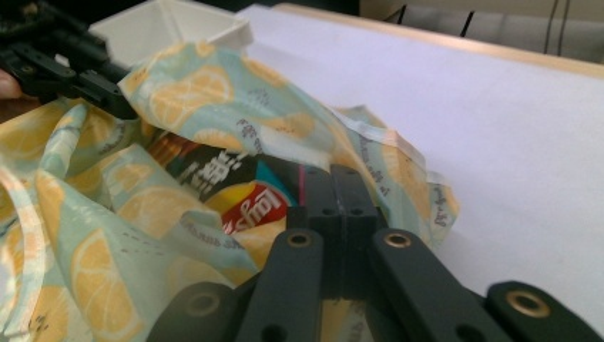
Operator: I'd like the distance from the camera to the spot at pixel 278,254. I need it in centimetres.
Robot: About 6.4cm.
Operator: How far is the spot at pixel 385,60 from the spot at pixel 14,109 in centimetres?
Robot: That's roughly 35.4cm.
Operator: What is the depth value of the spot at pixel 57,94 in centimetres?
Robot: It's roughly 23.3cm from the lens.
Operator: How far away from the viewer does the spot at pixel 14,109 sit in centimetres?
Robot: About 23.1cm.
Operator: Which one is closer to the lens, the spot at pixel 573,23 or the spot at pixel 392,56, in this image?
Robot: The spot at pixel 392,56, by the look of it.
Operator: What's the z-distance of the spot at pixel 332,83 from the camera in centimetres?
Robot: Estimated at 36.1cm.
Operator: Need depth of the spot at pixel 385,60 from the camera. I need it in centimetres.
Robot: Its depth is about 36.8cm.
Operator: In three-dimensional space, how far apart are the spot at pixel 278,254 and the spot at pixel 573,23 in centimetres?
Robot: Roughly 159.4cm in a straight line.
